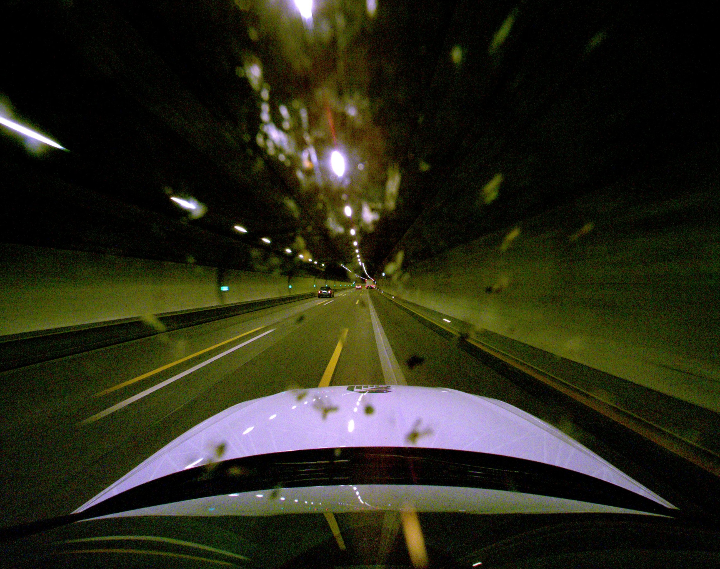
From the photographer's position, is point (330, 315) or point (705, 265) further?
point (330, 315)

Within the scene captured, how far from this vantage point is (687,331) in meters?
3.32

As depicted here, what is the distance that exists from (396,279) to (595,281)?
29.6m

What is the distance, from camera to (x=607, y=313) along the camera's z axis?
14.6ft

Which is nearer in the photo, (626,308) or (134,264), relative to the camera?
(626,308)

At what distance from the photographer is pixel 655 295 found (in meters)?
3.75

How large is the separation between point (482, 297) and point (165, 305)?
16928 mm

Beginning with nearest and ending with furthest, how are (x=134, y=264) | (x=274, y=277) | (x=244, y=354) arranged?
(x=244, y=354)
(x=134, y=264)
(x=274, y=277)

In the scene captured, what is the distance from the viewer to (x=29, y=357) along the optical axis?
5447 millimetres

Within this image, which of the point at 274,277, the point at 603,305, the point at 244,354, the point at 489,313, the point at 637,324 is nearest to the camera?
the point at 637,324

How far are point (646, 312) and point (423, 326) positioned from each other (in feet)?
20.9

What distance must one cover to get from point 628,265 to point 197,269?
70.4ft

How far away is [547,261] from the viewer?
5947 mm

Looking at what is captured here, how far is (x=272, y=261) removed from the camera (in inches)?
1239

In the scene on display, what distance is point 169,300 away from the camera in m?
16.1

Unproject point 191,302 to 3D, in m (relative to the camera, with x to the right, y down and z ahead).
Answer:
(-11.58, 1.29, 18.03)

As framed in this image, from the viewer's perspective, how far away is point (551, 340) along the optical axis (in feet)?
18.1

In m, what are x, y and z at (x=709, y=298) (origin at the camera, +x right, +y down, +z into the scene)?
(4.04, 0.18, 3.16)

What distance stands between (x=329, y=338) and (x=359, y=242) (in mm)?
14736

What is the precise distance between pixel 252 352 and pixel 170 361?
5.17 ft

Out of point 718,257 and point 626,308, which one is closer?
point 718,257

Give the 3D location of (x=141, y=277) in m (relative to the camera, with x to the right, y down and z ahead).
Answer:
(-11.75, -0.25, 14.13)

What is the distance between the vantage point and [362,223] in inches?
630
